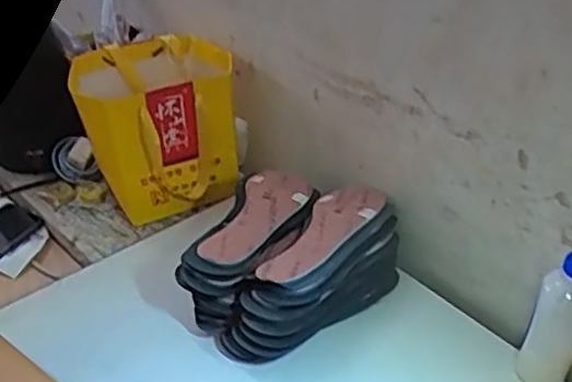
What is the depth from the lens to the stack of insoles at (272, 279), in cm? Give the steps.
Edges: (174, 273), (398, 273)
Real size across the line of sight ~ 27.5 cm
Size in the image = 398 - 174 = 224 px
Focal length ~ 670 px
Distance from the camera = focal length * real size / size in the image = 670 * 27.5 / 224 = 82.3 cm
